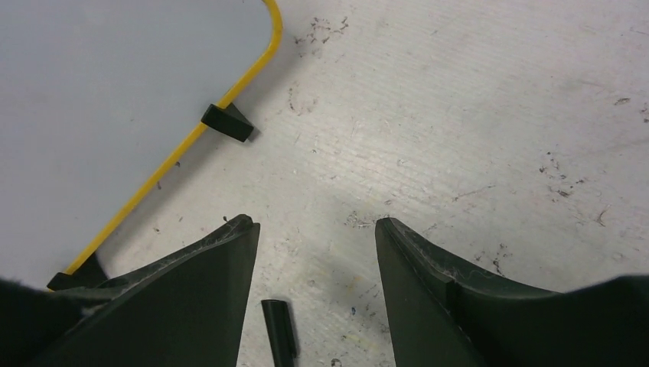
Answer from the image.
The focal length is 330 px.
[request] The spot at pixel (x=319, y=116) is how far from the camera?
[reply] 21.1 cm
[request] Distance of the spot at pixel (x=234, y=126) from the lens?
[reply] 21.0 cm
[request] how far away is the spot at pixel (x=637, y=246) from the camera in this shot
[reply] 15.1 cm
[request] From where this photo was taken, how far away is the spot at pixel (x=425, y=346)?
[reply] 8.1 cm
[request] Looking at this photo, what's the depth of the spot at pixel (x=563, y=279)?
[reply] 15.8 cm
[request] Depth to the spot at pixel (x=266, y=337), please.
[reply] 20.1 cm
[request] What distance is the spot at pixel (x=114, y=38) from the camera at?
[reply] 16.7 cm
